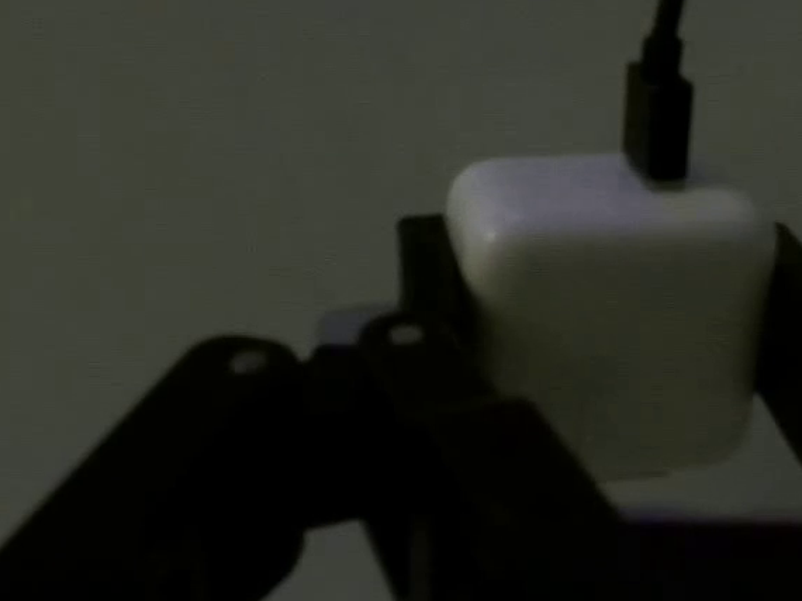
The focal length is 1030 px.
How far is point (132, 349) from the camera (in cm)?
23.8
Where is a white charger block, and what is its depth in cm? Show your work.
Location: (618, 265)
Edges: (608, 154), (619, 479)
Span in the image = sqrt((619 - 608)^2 + (479 - 154)^2) = 325 px
Real span ≈ 5.0 cm
Distance from the camera = focal length * real span / span in the image = 1030 * 5.0 / 325 = 15.8 cm
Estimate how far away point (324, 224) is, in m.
0.232
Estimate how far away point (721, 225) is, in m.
0.148
